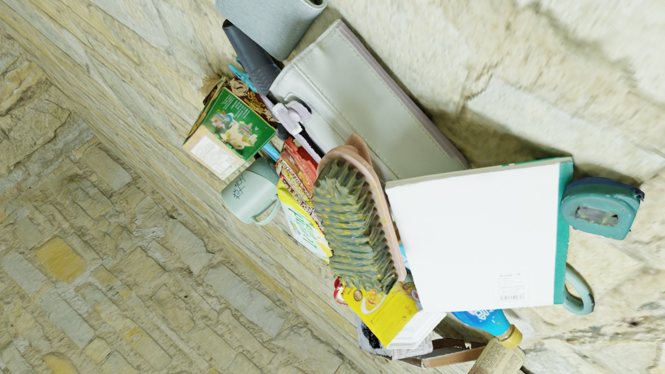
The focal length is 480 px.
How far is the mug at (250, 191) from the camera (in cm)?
87.5
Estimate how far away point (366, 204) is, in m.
0.401
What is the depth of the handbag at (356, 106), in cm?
50.2
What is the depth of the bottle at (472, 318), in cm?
64.2
